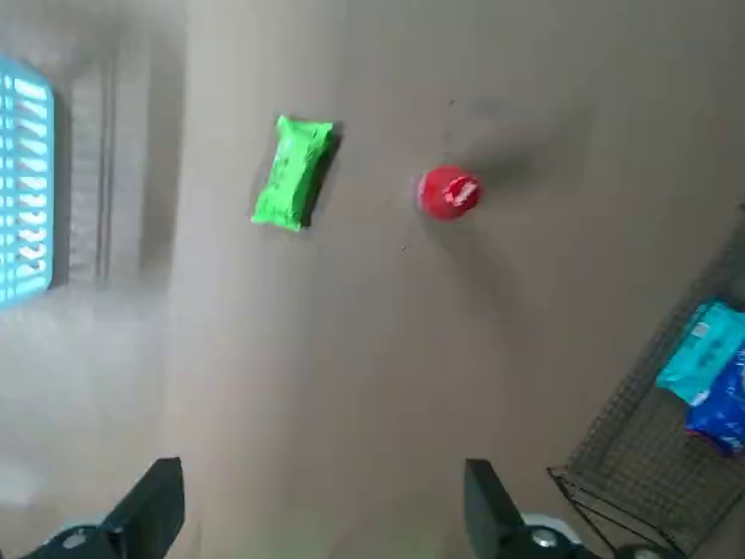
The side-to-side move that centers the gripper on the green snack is 46 millimetres left.
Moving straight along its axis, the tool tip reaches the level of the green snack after 379 millimetres.
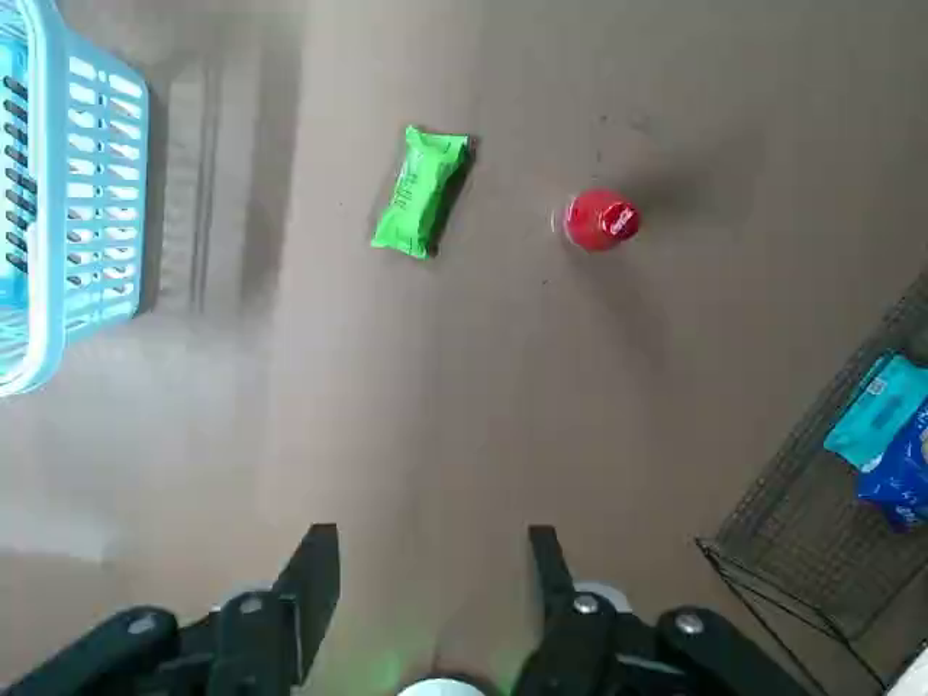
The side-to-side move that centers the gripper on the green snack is 24 millimetres left.
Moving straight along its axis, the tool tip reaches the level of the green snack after 398 millimetres.
